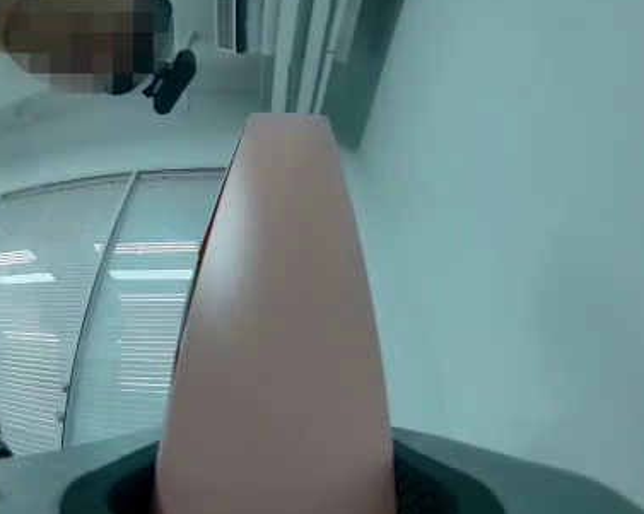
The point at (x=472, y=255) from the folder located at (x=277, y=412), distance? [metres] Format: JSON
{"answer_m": 0.874}
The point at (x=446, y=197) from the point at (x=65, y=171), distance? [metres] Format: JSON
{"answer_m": 1.948}
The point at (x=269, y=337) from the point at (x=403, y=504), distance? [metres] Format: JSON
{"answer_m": 0.073}
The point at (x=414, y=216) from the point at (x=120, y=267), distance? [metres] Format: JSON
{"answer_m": 1.243}
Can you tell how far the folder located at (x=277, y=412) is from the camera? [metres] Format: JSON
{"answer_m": 0.065}
